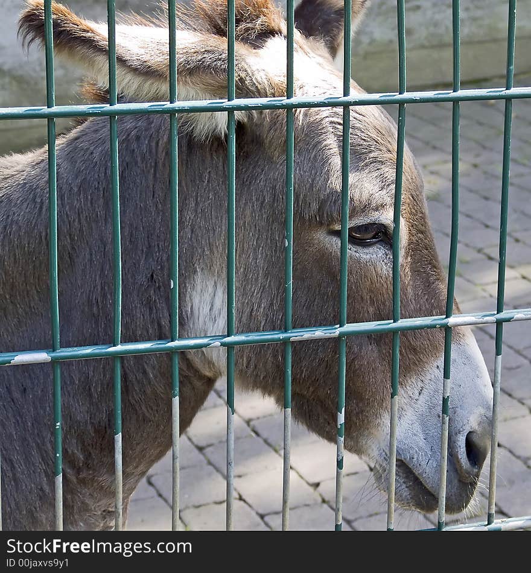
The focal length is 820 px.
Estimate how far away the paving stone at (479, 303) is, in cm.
530.5
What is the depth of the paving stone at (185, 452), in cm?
421.1
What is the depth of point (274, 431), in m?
4.36
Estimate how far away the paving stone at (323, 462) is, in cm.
416.0
